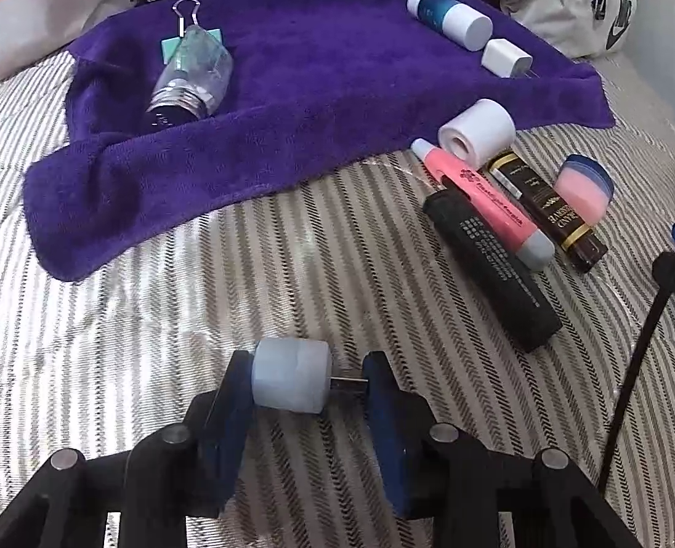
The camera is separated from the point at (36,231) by 0.11m.
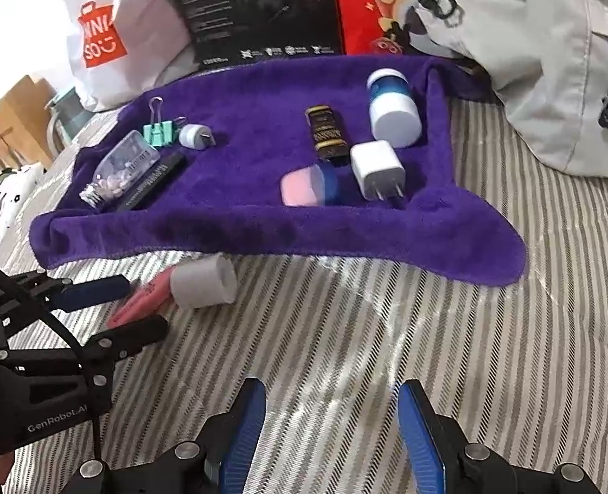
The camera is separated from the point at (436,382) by 0.14m.
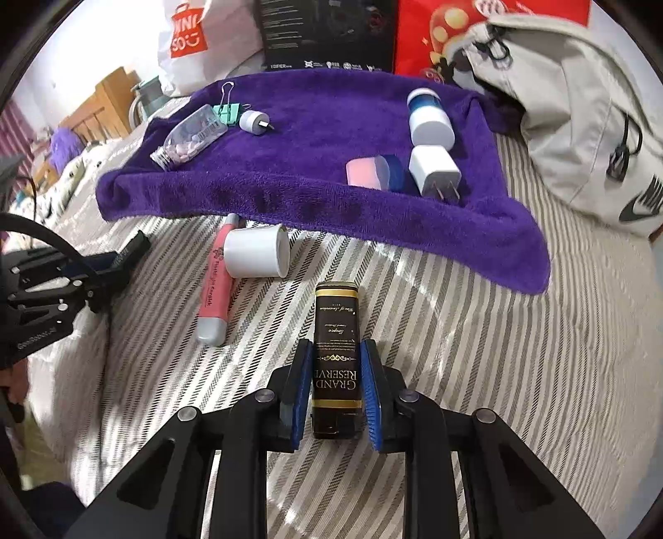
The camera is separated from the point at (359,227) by 0.14m.
